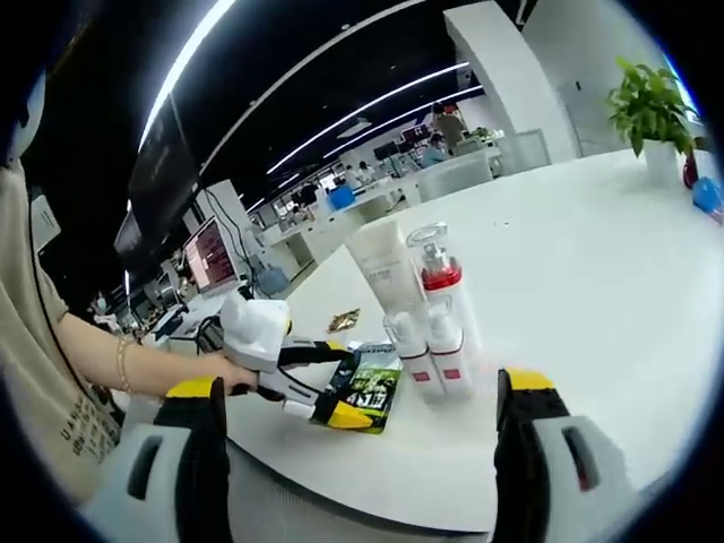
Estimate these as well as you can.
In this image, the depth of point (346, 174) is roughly 517.6 centimeters.
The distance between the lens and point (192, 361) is 21.0 centimeters.
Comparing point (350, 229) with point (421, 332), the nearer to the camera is point (421, 332).
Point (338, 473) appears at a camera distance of 18.1 centimeters.
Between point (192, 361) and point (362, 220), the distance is 298.4 centimeters.
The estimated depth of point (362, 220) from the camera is 308.3 centimeters.
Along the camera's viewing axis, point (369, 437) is 21.4 centimeters out.
